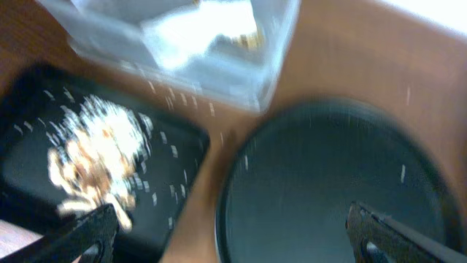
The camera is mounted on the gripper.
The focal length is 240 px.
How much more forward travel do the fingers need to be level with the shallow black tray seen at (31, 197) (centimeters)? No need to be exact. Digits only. 16
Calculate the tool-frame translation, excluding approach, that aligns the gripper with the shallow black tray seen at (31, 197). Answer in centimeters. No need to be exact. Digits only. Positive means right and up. -26, -13
